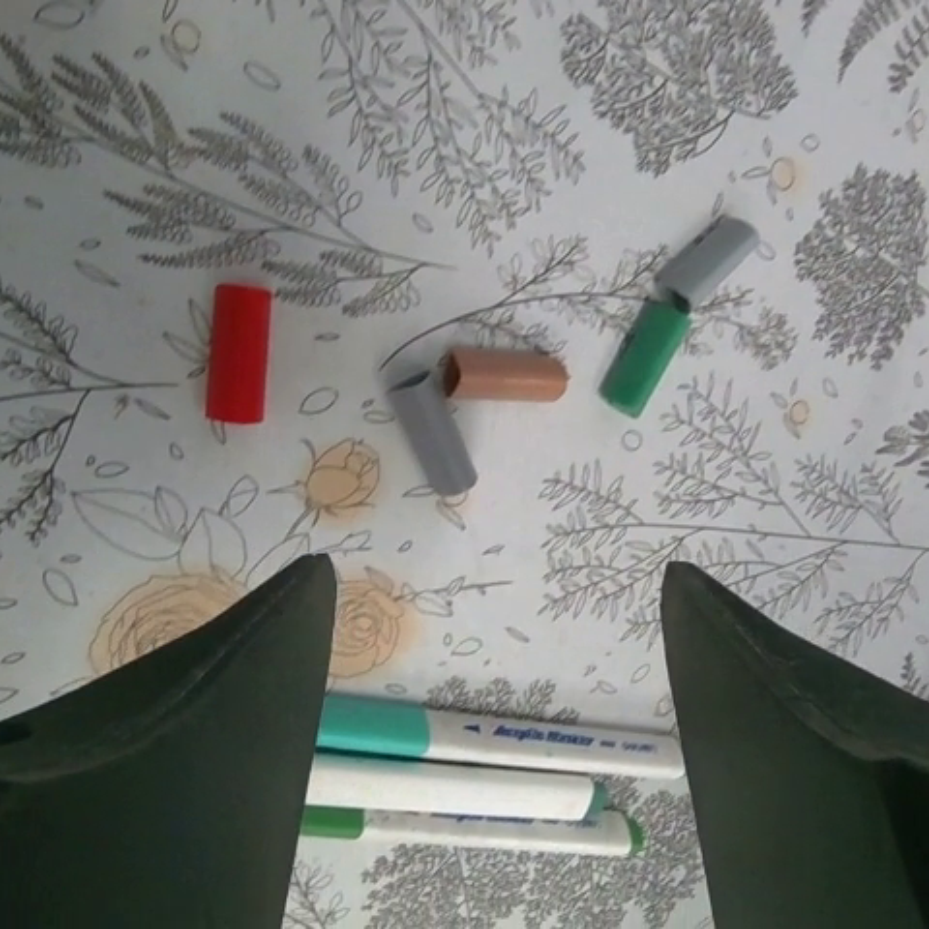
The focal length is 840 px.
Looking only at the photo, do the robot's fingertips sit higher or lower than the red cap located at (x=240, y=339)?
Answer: Lower.
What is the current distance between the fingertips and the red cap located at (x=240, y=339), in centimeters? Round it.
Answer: 8cm.
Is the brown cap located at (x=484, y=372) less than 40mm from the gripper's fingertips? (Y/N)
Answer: N.
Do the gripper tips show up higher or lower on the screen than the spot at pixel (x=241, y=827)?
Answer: Higher.
